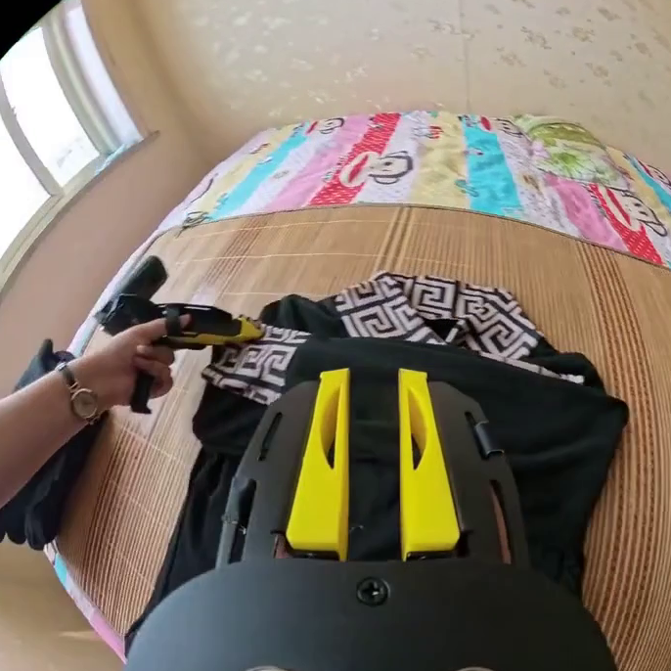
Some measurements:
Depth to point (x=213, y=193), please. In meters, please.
It's roughly 0.761 m from the lens.
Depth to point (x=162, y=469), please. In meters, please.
It's roughly 0.294 m from the lens.
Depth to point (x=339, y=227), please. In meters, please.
It's roughly 0.462 m from the lens.
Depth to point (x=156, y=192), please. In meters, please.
It's roughly 1.064 m from the lens.
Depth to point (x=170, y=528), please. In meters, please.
It's roughly 0.244 m from the lens.
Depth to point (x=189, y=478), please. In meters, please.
It's roughly 0.276 m from the lens.
